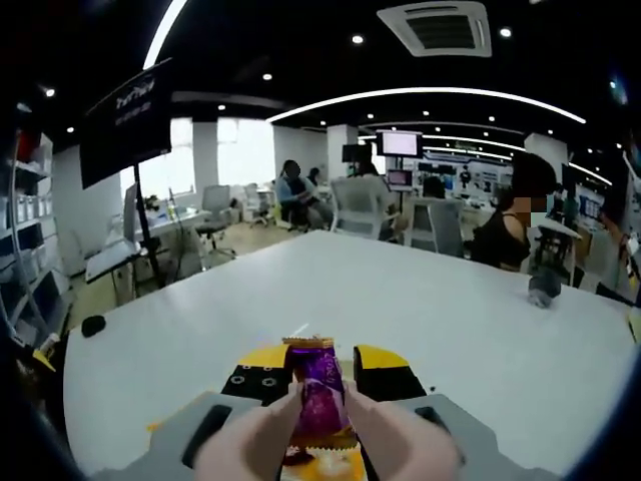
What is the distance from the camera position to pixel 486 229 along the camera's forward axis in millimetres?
682

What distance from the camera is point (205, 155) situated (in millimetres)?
3950

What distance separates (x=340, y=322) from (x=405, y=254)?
44.8 cm

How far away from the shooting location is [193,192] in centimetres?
395.2

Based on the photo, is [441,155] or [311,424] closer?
[311,424]

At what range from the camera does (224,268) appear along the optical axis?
676mm

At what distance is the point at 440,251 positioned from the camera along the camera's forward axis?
83.3 centimetres

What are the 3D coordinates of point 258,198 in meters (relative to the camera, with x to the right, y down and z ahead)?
(-1.364, -1.031, 4.210)

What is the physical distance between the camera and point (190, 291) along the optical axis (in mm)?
523

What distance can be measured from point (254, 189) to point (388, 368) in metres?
4.585

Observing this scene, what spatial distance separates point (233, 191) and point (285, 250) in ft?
14.061

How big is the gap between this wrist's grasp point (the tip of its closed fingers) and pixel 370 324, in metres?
0.306

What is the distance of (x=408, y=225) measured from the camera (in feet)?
5.276

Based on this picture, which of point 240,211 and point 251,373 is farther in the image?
point 240,211

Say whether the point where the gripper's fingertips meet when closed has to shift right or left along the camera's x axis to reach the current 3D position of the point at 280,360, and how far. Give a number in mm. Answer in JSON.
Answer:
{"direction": "left", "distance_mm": 31}

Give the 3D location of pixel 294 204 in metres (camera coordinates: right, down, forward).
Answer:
(-0.357, -0.529, 2.541)

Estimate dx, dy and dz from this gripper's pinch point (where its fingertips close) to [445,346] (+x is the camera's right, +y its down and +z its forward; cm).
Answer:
(21.4, 12.7, 19.1)

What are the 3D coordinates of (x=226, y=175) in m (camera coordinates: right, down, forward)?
(-2.304, -1.714, 4.447)

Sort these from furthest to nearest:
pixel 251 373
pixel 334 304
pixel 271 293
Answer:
pixel 271 293 → pixel 334 304 → pixel 251 373

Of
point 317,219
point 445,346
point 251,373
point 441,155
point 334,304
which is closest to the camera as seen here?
point 251,373

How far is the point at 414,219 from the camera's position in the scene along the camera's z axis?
5.027 ft

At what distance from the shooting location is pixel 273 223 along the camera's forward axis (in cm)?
426.2

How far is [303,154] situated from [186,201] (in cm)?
358.0

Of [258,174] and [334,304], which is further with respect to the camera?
[258,174]

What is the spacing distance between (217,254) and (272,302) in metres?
2.554

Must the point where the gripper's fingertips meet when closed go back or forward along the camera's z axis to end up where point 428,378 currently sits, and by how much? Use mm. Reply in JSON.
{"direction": "forward", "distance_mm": 133}

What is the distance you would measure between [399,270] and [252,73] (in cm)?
379.1
